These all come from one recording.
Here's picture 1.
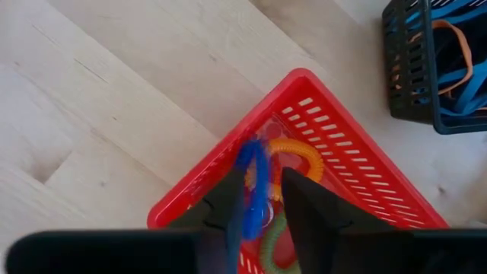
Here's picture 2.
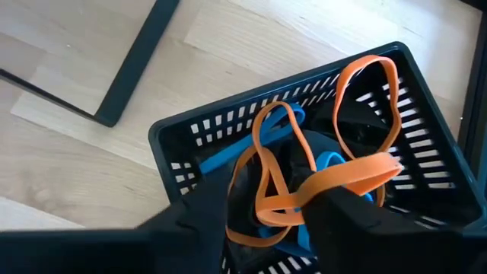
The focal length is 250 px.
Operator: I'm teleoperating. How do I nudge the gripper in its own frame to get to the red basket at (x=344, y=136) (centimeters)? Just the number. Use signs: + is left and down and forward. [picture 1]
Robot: -4.9, -0.5, 3.9
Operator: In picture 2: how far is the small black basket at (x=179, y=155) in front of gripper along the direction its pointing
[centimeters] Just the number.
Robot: 3.1
